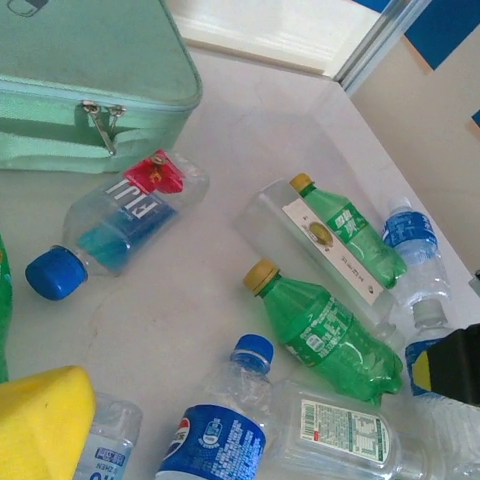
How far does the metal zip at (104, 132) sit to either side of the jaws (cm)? left by 13.5 centimetres
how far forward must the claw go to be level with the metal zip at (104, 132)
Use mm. 226 millimetres
